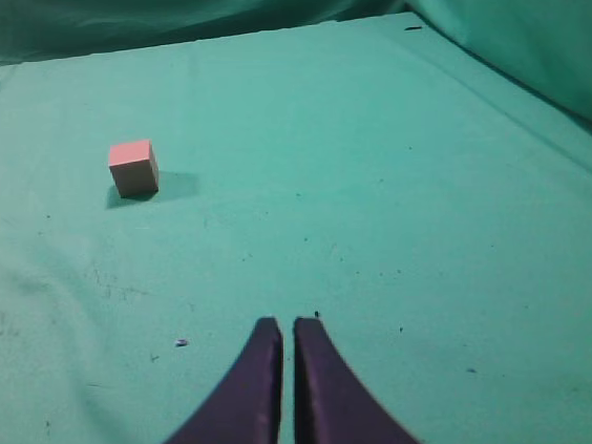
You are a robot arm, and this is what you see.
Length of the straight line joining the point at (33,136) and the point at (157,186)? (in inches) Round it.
7in
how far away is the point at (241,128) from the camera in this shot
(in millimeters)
473mm
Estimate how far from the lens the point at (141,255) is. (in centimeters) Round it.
35cm
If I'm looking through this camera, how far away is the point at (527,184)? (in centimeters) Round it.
37cm
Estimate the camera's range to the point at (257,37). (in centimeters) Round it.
65cm
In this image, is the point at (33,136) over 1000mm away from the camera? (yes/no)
No
